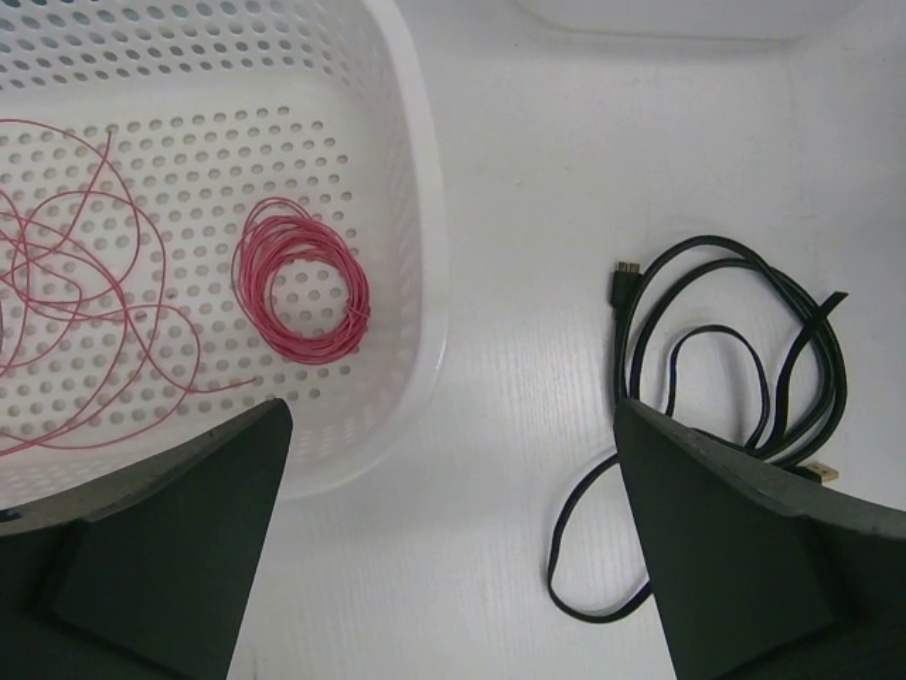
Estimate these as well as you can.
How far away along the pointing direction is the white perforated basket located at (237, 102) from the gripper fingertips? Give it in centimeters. 22.2 centimetres in the pointing direction.
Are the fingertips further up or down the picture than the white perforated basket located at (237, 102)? The fingertips are further down in the picture.
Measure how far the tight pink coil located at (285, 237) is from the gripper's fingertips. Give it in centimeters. The gap is 19.0 centimetres.
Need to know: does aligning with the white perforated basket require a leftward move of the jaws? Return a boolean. True
